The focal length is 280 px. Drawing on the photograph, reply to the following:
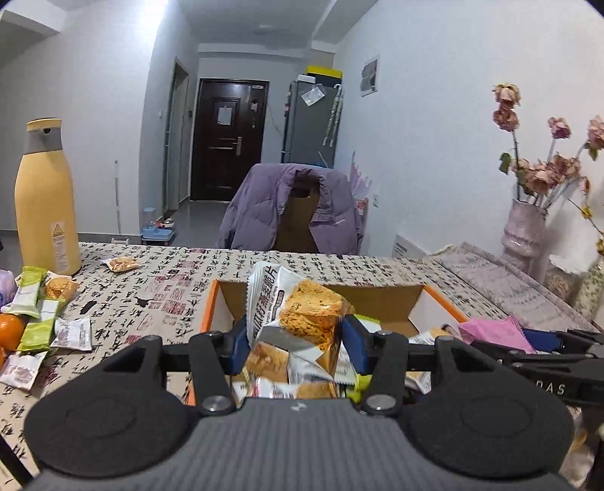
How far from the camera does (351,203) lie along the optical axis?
1246 mm

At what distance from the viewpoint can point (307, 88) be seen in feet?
8.730

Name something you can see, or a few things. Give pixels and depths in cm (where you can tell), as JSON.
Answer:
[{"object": "orange-rimmed cardboard box", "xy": [378, 298], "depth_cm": 41.2}, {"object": "single small packet", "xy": [123, 263], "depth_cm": 48.9}, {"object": "white-and-orange cracker packet", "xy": [298, 314], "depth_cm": 13.5}, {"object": "purple jacket", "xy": [262, 204], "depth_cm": 115.7}, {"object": "patterned tablecloth", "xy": [170, 280], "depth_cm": 48.2}, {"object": "yellow bottle", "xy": [45, 196]}]

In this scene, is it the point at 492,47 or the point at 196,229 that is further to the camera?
the point at 196,229

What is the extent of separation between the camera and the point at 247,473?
0.038 metres

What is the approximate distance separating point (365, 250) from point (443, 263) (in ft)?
4.487

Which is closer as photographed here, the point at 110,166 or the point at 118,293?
the point at 118,293

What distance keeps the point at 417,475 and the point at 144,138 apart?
290.3 cm

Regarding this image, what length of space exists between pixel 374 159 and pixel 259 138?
2.943 meters

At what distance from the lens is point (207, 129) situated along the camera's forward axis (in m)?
4.156

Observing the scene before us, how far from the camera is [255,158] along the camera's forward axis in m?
4.483

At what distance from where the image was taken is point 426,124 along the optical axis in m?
1.311

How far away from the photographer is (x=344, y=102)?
2666 mm

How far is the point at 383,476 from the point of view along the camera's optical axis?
1.42 inches

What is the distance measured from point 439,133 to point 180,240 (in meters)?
2.473

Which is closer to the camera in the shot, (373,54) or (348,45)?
(373,54)

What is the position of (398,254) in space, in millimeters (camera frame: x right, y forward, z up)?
(575, 1587, -14)

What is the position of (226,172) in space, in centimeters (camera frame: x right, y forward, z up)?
(-122.0, 445.9, 132.6)
